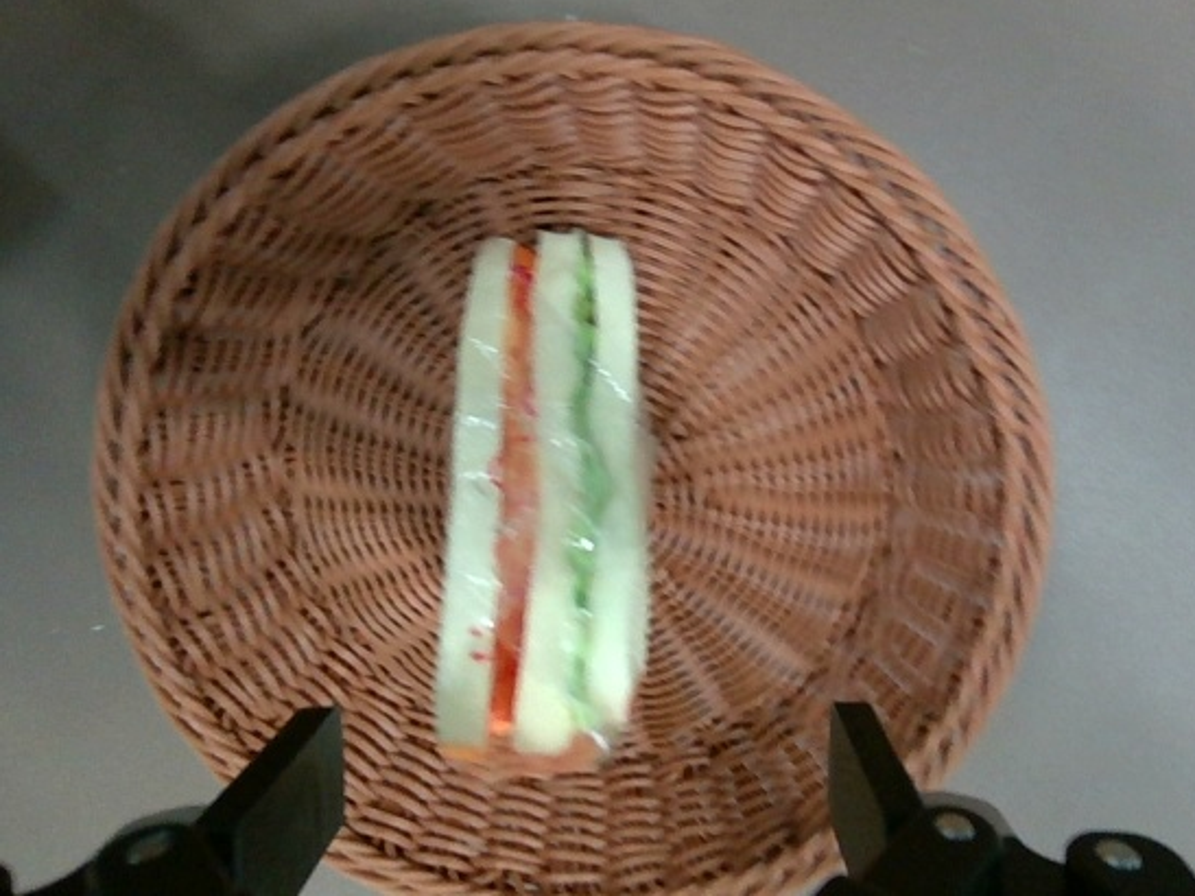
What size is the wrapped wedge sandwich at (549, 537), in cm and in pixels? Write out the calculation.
Real size ~ 15.5 cm
Opposite edges: (534, 772), (570, 233)
Size in the image = sqrt((570 - 534)**2 + (772 - 233)**2) = 540 px
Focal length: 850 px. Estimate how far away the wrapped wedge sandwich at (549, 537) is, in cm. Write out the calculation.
Distance = focal length * real size / size in the image = 850 * 15.5 / 540 = 24.4 cm
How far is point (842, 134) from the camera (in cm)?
23.7
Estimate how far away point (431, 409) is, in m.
0.29
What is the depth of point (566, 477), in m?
0.23
